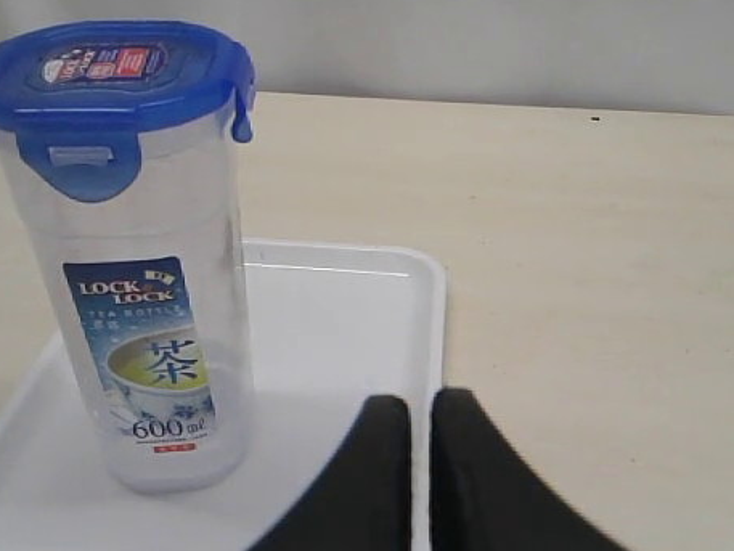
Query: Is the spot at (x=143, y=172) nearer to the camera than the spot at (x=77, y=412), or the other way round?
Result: The spot at (x=143, y=172)
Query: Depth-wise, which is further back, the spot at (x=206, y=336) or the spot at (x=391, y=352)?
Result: The spot at (x=391, y=352)
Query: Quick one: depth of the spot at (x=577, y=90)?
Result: 66.6 centimetres
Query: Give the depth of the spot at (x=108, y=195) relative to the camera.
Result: 23.9 centimetres
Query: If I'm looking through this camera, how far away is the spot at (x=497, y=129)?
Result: 62.8 centimetres
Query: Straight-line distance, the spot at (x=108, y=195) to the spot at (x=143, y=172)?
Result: 1.3 centimetres
